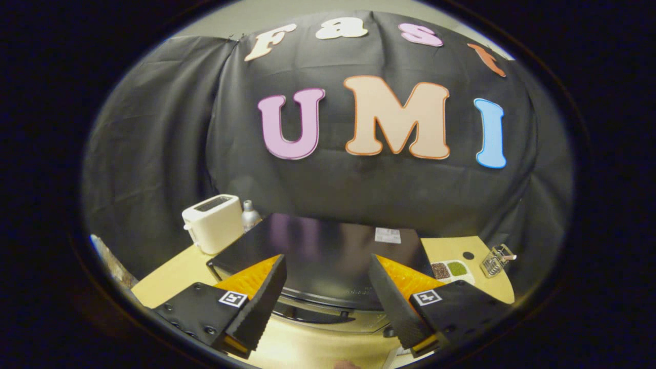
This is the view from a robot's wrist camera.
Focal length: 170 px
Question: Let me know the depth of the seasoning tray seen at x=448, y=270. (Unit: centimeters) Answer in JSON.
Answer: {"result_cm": 34.8}

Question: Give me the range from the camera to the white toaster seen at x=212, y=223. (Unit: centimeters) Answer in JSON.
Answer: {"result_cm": 41.5}

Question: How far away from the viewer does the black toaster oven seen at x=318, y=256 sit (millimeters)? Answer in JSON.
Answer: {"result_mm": 235}

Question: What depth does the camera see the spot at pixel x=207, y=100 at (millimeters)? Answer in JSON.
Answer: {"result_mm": 566}

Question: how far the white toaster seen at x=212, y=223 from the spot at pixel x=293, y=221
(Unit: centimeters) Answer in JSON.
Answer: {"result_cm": 29.7}

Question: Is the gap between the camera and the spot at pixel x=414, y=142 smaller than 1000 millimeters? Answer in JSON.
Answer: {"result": true}

